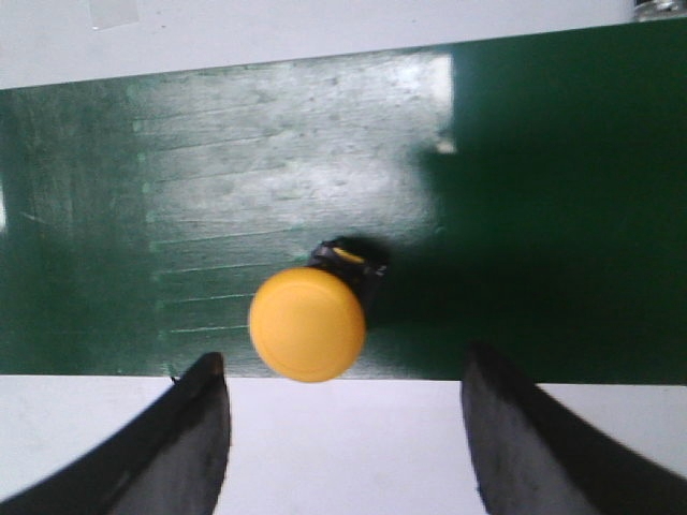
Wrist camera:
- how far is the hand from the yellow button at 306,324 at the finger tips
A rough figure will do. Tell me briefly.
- The separation between the fingertips and the yellow button at 306,324 measures 7 cm.
